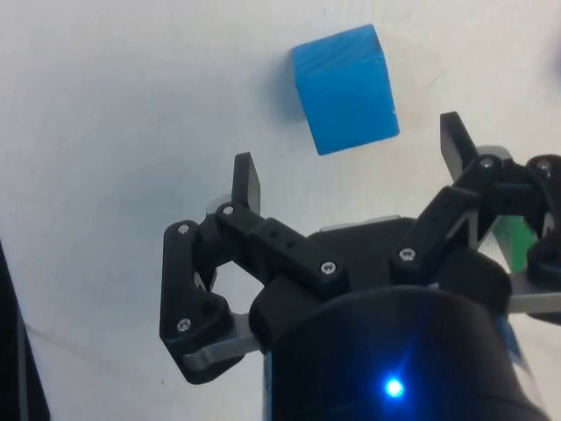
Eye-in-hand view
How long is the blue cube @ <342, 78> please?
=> 6.7 cm
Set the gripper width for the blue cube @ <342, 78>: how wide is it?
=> 4.8 cm
